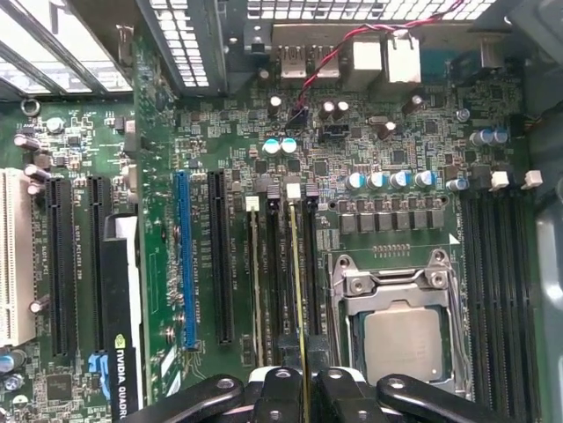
Query: Q: distance between the motherboard at (210, 150) and the CPU socket at (399, 330)?
Result: About 5.6 in apart.
Query: I need the actual distance from the point at (294, 252) to the point at (338, 286), not the on-screen one.
Result: 1.4 in or so.
Query: Report the depth value at the CPU socket at (399, 330).
Result: 7.5 in, roughly.
Query: Estimate, in the real 3D scene, the distance from the point at (559, 337) to the point at (95, 178).
Result: 10.6 in or so.
